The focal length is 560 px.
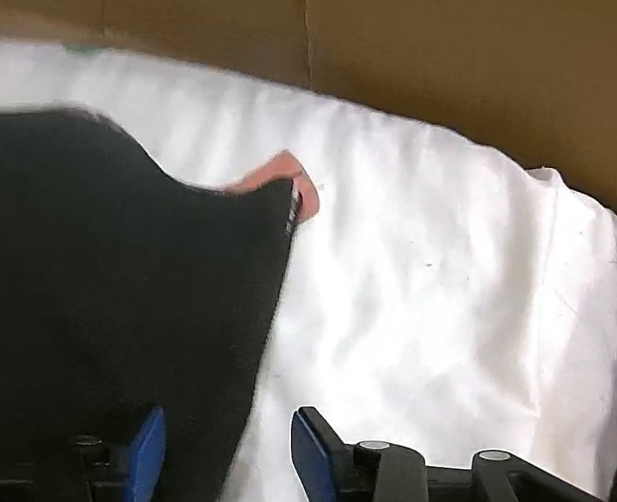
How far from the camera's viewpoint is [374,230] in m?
0.257

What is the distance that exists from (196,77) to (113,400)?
22.2 cm

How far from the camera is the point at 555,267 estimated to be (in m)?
0.241

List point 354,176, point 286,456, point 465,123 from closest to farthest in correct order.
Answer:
point 286,456
point 354,176
point 465,123

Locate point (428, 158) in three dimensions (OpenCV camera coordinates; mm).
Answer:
(65, -50, 294)

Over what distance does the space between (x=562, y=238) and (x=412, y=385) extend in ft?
0.363

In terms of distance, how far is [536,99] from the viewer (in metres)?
0.305

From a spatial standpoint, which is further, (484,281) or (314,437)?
(484,281)

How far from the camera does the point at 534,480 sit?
8.3 centimetres

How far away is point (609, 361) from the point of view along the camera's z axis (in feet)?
0.702

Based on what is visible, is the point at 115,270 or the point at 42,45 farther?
the point at 42,45

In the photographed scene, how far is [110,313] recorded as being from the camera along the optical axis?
0.210 metres

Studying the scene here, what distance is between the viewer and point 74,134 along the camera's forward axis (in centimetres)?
27.7

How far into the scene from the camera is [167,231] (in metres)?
0.239

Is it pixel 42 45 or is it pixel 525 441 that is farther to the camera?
pixel 42 45

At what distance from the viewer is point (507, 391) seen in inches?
7.99

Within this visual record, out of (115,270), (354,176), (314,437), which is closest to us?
(314,437)

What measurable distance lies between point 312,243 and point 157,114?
13.0 centimetres

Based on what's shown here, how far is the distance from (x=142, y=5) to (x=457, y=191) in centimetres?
31.3

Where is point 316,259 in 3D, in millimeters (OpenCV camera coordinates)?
(4, 4, 242)

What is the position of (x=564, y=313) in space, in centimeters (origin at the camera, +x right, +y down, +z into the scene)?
(11.3, 2.5, 22.6)

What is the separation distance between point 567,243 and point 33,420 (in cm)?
24.3

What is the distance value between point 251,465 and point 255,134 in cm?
18.3
